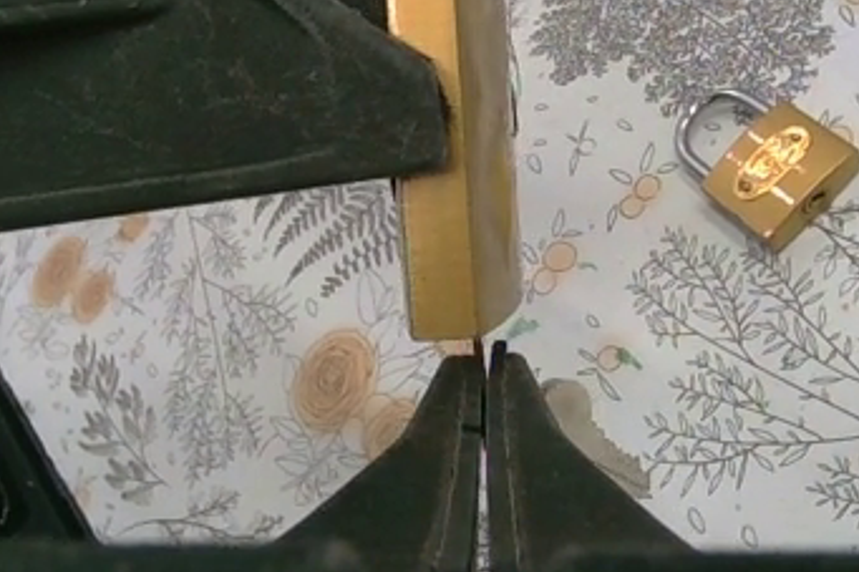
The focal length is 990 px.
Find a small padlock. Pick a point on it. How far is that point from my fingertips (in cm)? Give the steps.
Where the fingertips would meet: pixel (487, 375), depth ≈ 14.9 cm
Small padlock: pixel (784, 172), depth ≈ 28.3 cm
Ahead = object depth - fingertip depth = 28.3 - 14.9 = 13.4 cm
Right of the fingertips ≈ 8.4 cm
Down from the fingertips ≈ -4.1 cm
Total distance = sqrt(ahead^2 + right^2 + down^2) = sqrt(13.4^2 + 8.4^2 + (-4.1)^2) = 16.3 cm
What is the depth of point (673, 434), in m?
0.28
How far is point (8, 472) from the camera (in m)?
0.45
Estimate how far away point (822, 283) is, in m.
0.28
